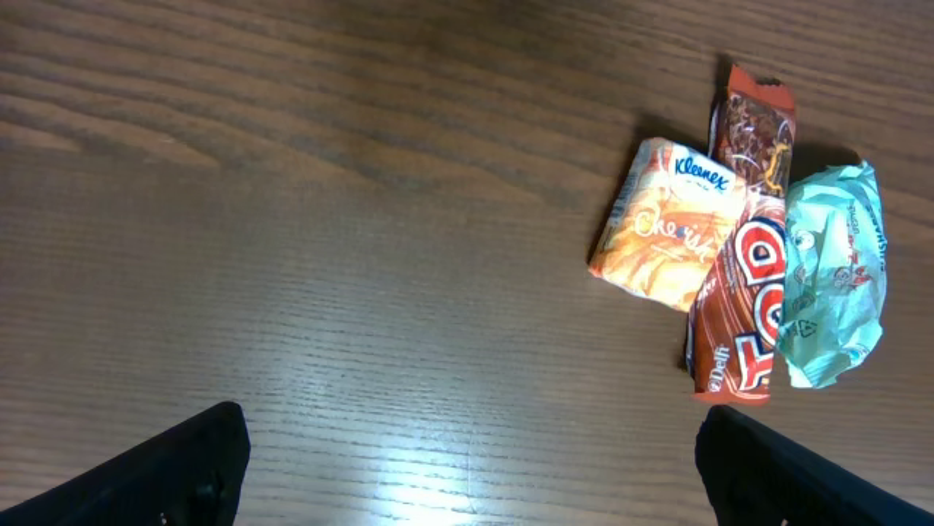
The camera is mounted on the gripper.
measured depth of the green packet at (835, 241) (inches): 9.4
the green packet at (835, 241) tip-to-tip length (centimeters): 11.1
